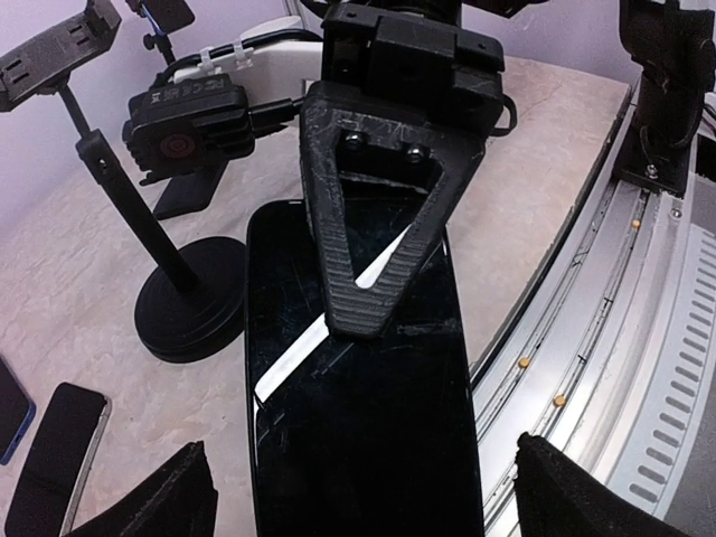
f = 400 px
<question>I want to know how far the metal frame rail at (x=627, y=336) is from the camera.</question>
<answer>Approx. 7.7 inches.</answer>
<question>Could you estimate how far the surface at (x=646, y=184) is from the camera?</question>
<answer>Approx. 10.4 inches.</answer>
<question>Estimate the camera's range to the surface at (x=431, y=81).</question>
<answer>Approx. 4.7 inches.</answer>
